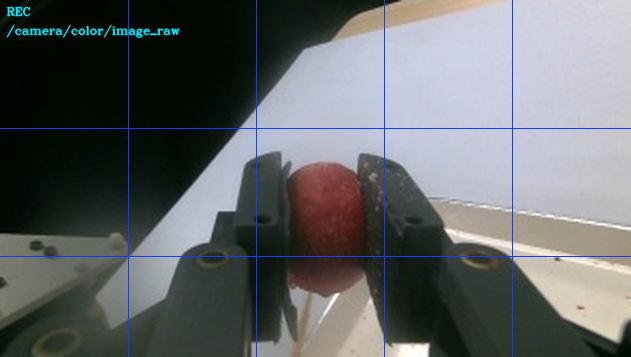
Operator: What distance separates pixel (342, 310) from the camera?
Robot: Approx. 24.0cm
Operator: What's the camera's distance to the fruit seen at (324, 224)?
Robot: Approx. 9.4cm
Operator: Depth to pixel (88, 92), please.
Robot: Approx. 101.5cm
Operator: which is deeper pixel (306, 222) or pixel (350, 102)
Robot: Pixel (350, 102)
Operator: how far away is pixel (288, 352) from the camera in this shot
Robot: Approx. 25.9cm
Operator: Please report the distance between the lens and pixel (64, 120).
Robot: Approx. 99.0cm
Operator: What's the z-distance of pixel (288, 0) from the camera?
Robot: Approx. 123.9cm
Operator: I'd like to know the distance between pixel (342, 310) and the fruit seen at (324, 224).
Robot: Approx. 16.0cm
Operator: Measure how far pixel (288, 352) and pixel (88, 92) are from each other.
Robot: Approx. 98.1cm
